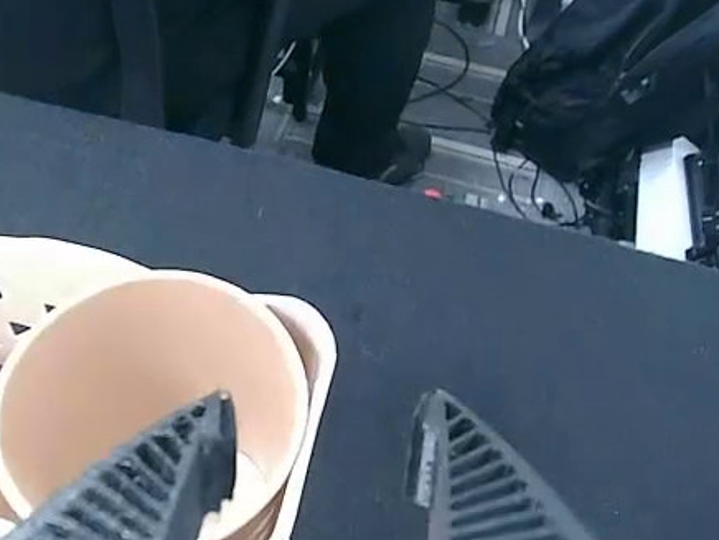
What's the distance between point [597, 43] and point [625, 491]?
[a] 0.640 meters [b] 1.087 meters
a
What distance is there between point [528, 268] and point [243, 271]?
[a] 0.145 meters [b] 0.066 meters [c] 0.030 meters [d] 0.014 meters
a
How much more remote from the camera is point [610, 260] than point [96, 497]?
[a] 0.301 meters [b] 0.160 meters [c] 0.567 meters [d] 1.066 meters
a
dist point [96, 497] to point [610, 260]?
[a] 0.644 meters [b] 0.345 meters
b
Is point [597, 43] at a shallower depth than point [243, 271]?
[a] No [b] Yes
a
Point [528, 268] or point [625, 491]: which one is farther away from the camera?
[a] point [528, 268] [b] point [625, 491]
a
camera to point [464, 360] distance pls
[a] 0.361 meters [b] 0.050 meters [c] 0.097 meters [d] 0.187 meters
a
